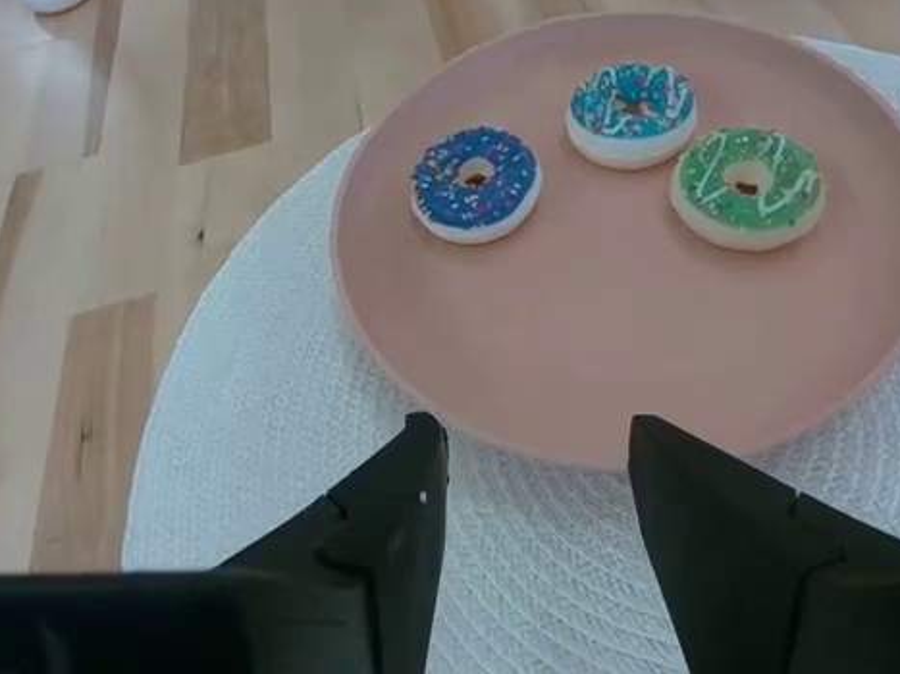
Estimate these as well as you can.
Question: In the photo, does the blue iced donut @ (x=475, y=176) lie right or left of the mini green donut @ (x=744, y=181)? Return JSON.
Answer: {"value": "left"}

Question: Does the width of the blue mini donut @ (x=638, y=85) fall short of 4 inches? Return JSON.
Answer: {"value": true}

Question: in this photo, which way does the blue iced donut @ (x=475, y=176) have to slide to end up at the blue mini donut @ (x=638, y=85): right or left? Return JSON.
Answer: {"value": "right"}

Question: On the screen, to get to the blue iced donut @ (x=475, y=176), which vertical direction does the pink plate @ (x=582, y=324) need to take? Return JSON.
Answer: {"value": "up"}

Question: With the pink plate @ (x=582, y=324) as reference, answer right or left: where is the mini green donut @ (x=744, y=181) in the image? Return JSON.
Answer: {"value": "right"}

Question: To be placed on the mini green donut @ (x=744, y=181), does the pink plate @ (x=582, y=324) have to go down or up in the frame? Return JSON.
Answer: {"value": "up"}

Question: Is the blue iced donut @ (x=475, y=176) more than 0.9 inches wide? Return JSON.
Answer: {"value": true}

